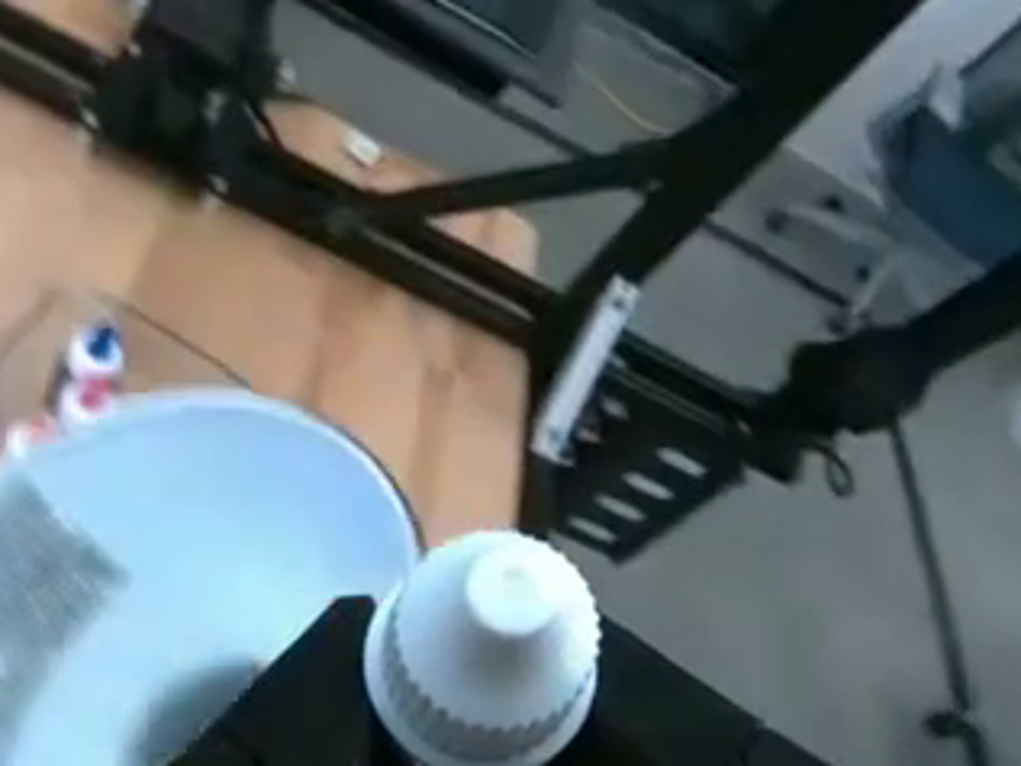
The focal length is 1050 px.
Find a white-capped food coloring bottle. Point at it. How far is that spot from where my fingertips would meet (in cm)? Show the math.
Where the fingertips would meet: pixel (461, 649), depth ≈ 11.0 cm
White-capped food coloring bottle: pixel (487, 661), depth ≈ 7.7 cm
Forward = object depth - fingertip depth = 7.7 - 11.0 = -3.3 cm
Right of the fingertips ≈ -0.1 cm
Down from the fingertips ≈ -0.5 cm
Distance = sqrt(forward^2 + right^2 + down^2) = sqrt((-3.3)^2 + (-0.1)^2 + (-0.5)^2) = 3.3 cm
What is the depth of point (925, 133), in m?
2.636
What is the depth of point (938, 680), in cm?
233.4
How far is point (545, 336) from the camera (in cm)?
89.7
